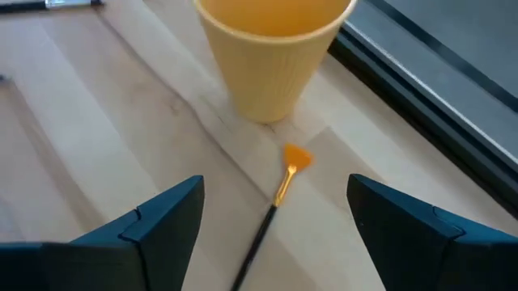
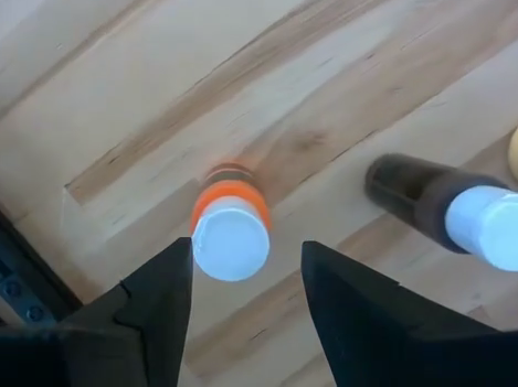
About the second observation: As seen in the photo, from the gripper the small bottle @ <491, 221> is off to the right.
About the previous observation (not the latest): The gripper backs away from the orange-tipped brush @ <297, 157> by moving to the left.
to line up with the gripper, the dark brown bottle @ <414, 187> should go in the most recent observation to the left.
